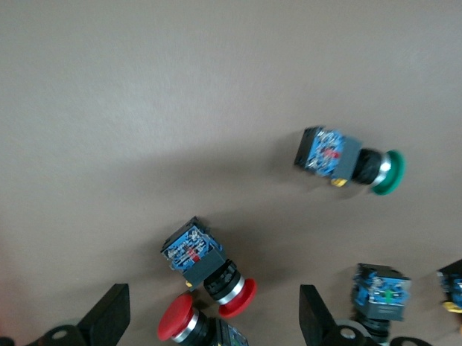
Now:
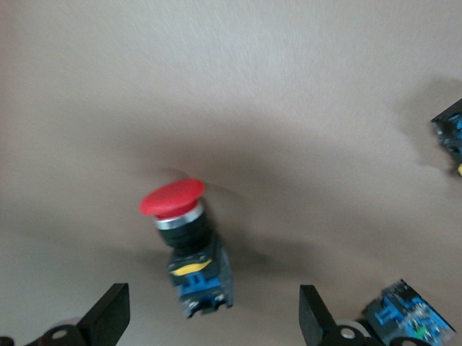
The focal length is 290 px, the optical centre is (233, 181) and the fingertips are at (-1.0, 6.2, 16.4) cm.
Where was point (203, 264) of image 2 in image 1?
out of view
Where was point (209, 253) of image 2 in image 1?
[217, 339]
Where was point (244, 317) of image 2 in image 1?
out of view
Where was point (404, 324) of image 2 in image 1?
[372, 297]
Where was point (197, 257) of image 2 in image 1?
out of view
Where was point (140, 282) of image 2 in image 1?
out of view
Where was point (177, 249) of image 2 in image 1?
out of view
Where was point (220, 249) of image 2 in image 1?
[226, 329]
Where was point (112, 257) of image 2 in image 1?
out of view
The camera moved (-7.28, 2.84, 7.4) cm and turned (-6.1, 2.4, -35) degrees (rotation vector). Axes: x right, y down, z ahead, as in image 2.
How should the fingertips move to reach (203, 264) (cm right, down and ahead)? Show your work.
Match in image 1: out of view, so can't triangulate
Estimated depth ≈ 17.0 cm
Right of the camera = (x - centre x) · depth / focal length = (203 - 233) · 17.0 / 290 = -1.8 cm
Down from the camera = (y - centre y) · depth / focal length = (264 - 181) · 17.0 / 290 = 4.9 cm
Offset = (right, down, depth) - fingertips = (-1.8, 4.9, 17.0) - (-1.0, 6.2, 16.4) = (-0.8, -1.3, 0.6) cm
Is that point where the fingertips would close? maybe
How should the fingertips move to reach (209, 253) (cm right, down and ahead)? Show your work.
Match in image 1: (217, 339)
Lens distortion: small
Without the rotation = (217, 339) rotated by (6.1, -2.4, 35) degrees = (131, 265)
Parallax in x = 131 - 209 = -78 px
Pixels from centre = 131 - 233 = -102 px
Depth = (focal length · move right - pixels from centre · move ahead) / parallax = (290 · (-7.28) - (-102) · 7.4) / (-78) = (-2111.2 - (-754.8)) / (-78) = -1356.4 / (-78) = 17.4 cm
Right of the camera = (x - centre x) · depth / focal length = (209 - 233) · 17.4 / 290 = -1.4 cm
Down from the camera = (y - centre y) · depth / focal length = (253 - 181) · 17.4 / 290 = 4.3 cm
Offset = (right, down, depth) - fingertips = (-1.4, 4.3, 17.4) - (-1.0, 6.2, 16.4) = (-0.4, -1.9, 1.0) cm
Is that point where the fingertips would close? no
